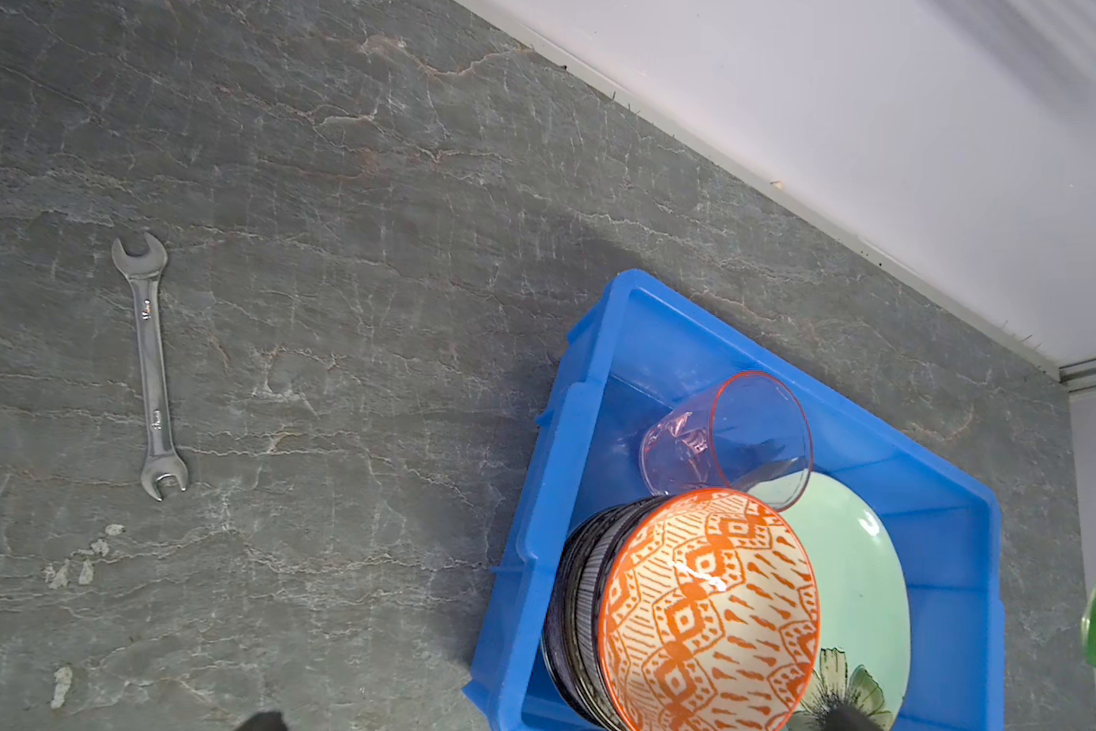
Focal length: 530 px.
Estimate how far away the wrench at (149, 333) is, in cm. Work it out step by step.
Real size ≈ 11.8 cm
Opposite edges: (139, 252), (168, 479)
Size in pixels = √((168 − 139)² + (479 − 252)²) = 229 px
Distance = focal length × real size ÷ size in pixels = 530 × 11.8 ÷ 229 = 27.3 cm
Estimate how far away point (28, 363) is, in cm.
26.6
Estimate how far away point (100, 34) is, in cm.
30.6
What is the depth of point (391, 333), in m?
0.344
